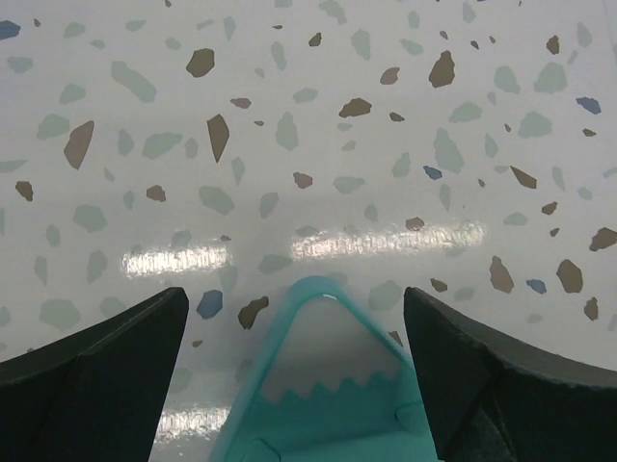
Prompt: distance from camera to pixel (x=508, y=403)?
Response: 71 mm

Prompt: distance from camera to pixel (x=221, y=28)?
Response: 215 mm

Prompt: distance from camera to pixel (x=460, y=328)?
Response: 98 mm

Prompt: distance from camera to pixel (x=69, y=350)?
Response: 84 mm

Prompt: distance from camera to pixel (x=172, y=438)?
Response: 182 mm

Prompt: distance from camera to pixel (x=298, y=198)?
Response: 203 mm

